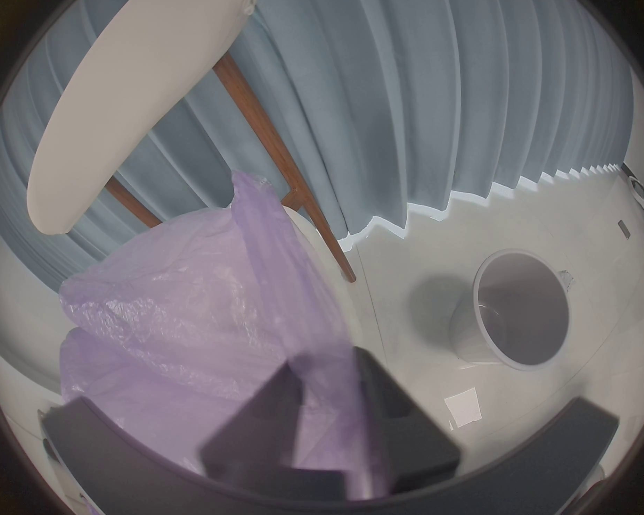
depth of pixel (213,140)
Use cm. 35.4 cm
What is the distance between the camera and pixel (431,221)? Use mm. 627 mm
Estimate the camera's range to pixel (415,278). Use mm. 536 mm
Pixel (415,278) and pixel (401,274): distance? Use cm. 4.8 cm
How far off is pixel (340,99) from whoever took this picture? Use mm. 353 mm
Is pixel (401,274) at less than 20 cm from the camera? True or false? false
